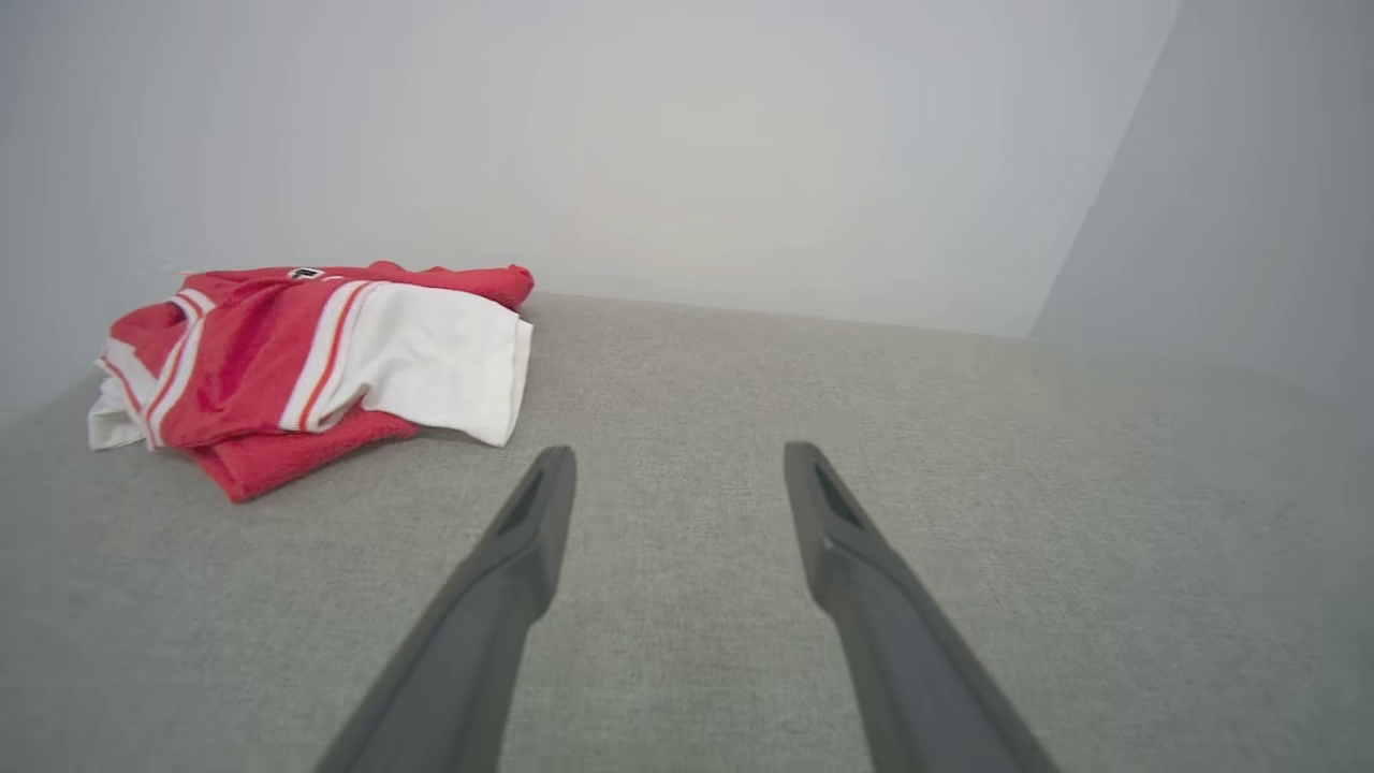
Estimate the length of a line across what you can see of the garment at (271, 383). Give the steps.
Actual size ≈ 22.8 cm
Edge pixels: (101, 392), (526, 371)
Size in pixels = √((526 - 101)² + (392 - 371)²) = 426 px
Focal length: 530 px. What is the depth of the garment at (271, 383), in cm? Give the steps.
Distance from the camera = focal length × actual size / size in pixels = 530 × 22.8 / 426 = 28.4 cm
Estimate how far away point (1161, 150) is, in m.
0.595
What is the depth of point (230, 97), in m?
0.550
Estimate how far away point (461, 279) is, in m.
0.360
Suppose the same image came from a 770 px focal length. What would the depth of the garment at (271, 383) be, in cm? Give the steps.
Distance from the camera = focal length × actual size / size in pixels = 770 × 22.8 / 426 = 41.2 cm
